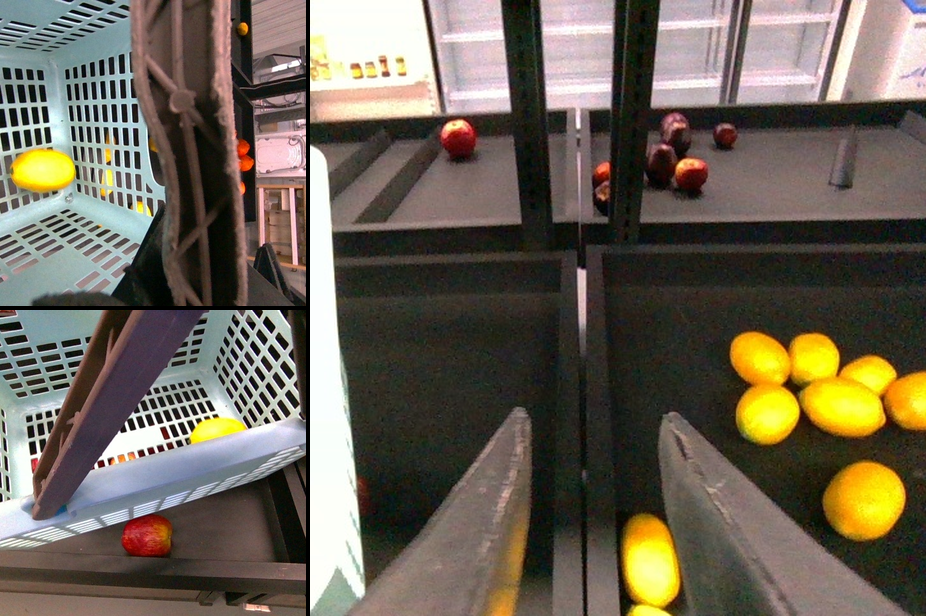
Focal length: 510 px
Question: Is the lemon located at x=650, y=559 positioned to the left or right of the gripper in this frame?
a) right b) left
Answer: a

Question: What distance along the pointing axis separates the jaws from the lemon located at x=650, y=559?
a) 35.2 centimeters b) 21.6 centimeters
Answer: b

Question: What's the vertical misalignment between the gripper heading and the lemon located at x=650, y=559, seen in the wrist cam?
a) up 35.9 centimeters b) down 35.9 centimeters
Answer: b

